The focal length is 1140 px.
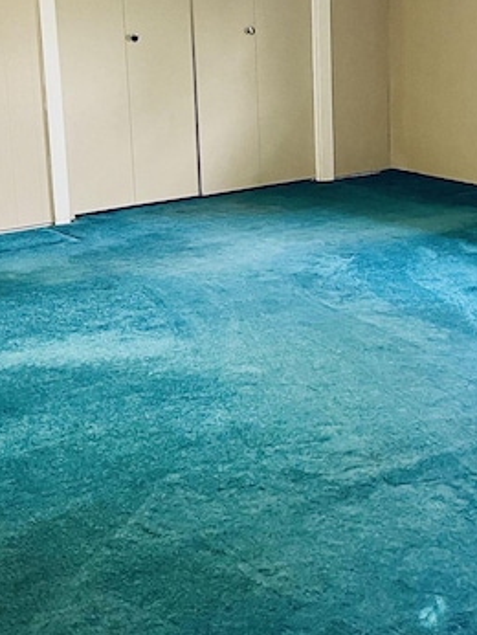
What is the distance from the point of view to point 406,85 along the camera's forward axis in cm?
716

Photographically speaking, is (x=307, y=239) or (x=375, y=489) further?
(x=307, y=239)

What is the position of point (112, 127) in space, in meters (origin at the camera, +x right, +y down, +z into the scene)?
(-0.70, -1.07, 6.39)

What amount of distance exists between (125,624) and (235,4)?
4766 millimetres

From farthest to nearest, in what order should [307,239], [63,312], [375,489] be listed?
[307,239] → [63,312] → [375,489]

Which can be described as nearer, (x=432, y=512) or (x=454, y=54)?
(x=432, y=512)

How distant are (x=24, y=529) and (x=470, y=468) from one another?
3.92 ft

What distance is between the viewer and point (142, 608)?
262cm

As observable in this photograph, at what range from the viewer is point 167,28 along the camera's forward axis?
6406 millimetres

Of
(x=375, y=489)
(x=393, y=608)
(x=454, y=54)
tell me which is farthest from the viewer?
(x=454, y=54)

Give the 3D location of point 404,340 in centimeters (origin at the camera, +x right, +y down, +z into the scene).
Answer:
(61, 8, 419)

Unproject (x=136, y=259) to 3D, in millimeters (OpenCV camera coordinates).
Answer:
(-482, -280, 5472)

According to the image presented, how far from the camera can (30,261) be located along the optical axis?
5533 mm

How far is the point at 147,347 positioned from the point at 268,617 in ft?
6.00

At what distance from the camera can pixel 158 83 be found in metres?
6.46

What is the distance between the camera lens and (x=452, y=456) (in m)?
3.25

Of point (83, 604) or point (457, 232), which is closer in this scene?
point (83, 604)

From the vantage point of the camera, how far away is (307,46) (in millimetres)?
6924

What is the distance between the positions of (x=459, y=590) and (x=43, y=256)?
11.4ft

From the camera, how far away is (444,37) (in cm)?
678

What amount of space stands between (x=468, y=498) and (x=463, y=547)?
0.25 meters

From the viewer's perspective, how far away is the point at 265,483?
315cm

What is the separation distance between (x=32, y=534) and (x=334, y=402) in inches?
43.8
